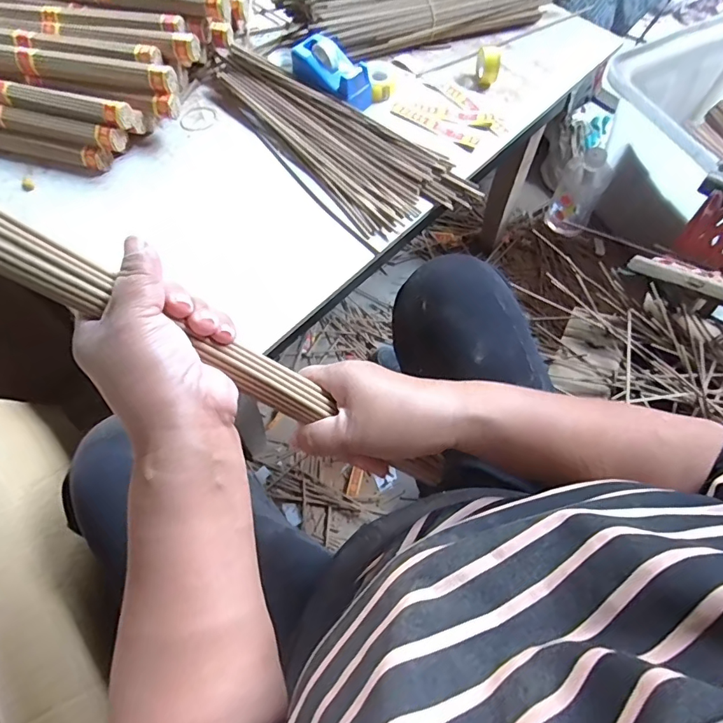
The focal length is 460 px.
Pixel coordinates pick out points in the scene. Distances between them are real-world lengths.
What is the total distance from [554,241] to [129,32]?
86.9 centimetres

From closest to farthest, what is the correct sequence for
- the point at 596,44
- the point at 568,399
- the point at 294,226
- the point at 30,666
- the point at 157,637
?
1. the point at 157,637
2. the point at 568,399
3. the point at 30,666
4. the point at 294,226
5. the point at 596,44

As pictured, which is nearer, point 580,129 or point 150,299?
point 150,299

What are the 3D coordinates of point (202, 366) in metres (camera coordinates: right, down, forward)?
(-0.084, 0.003, 0.244)

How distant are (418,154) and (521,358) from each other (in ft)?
0.89

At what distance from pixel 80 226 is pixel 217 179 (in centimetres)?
16.3

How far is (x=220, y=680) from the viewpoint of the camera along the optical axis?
224 millimetres

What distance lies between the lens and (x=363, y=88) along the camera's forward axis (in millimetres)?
566

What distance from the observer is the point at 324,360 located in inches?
36.12

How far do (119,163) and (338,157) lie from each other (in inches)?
10.21

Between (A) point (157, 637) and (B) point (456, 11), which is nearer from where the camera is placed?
(A) point (157, 637)

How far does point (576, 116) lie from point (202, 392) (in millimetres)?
1155

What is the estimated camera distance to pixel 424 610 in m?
0.19

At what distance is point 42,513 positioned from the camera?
45.4 cm

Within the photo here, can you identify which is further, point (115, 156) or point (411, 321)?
point (115, 156)

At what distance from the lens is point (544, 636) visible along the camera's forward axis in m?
0.18

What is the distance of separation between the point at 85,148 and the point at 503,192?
695 mm

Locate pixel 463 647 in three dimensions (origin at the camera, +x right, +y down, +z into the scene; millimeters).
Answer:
(40, 114, 183)

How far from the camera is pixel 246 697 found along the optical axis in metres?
0.23

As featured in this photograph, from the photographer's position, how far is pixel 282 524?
446 millimetres

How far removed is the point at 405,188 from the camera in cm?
52.9

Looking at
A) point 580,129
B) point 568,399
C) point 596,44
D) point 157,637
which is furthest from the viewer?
point 580,129

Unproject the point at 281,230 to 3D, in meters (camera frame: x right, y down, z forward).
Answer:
(-0.092, -0.151, 0.530)
